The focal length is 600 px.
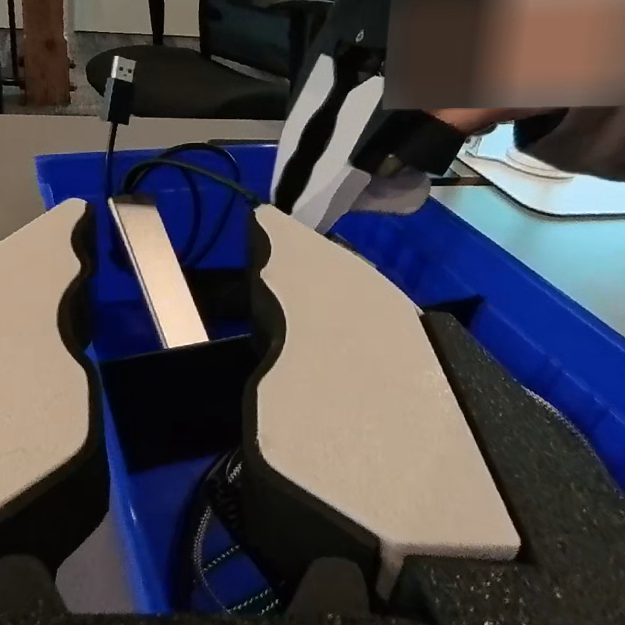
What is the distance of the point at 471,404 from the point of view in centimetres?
8.6

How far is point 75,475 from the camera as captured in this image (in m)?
0.07

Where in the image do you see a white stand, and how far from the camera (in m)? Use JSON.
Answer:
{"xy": [576, 197], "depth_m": 0.671}

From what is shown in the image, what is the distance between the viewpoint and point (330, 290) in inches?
3.94

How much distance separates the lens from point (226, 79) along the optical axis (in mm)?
1570

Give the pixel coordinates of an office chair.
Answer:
(252, 4)

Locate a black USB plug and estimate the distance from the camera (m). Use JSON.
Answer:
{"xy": [121, 93], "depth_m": 0.244}

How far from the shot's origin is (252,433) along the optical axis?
7.5cm

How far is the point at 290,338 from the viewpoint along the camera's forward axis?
0.09 metres
